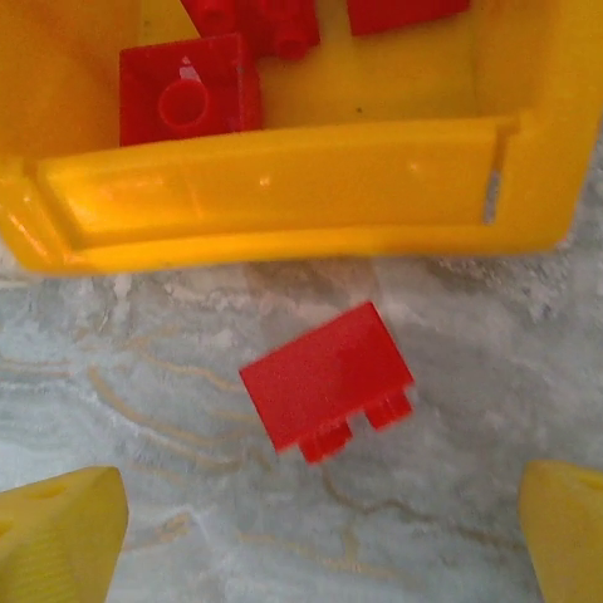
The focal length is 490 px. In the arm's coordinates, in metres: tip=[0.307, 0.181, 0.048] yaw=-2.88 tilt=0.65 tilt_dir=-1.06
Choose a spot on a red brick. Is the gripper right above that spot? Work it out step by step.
Red brick: pixel (324, 376)
Spot straight below the gripper: (347, 463)
Error right in the image ≈ 0.001 m
Error up in the image ≈ 0.022 m
Image right, in the arm's axes = (cos(yaw), sin(yaw)) = (cos(-2.88), sin(-2.88)) = (-0.966, -0.259)
Image up, in the arm's axes = (-sin(yaw), cos(yaw)) = (0.259, -0.966)
Move = error right × image right + error up × image up = 0.001 × (-0.966, -0.259) + 0.022 × (0.259, -0.966) = (0.005, -0.022) m
New position = tip + move = (0.307, 0.181) + (0.005, -0.022) = (0.312, 0.159) m
Distance to move = √(0.005² + (-0.022)²) = 0.023 m
Lined up (within 0.02 m)? 0.023 ≥ 0.02, so no
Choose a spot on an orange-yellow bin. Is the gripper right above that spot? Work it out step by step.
Orange-yellow bin: pixel (277, 190)
Spot straight below the gripper: (347, 463)
Error right in the image ≈ -0.006 m
Error up in the image ≈ 0.058 m
Image right, in the arm's axes = (cos(yaw), sin(yaw)) = (cos(-2.88), sin(-2.88)) = (-0.966, -0.259)
Image up, in the arm's axes = (-sin(yaw), cos(yaw)) = (0.259, -0.966)
Move = error right × image right + error up × image up = -0.006 × (-0.966, -0.259) + 0.058 × (0.259, -0.966) = (0.021, -0.054) m
New position = tip + move = (0.307, 0.181) + (0.021, -0.054) = (0.328, 0.127) m
Distance to move = √(0.021² + (-0.054)²) = 0.058 m
Lined up (within 0.02 m)? 0.058 ≥ 0.02, so no
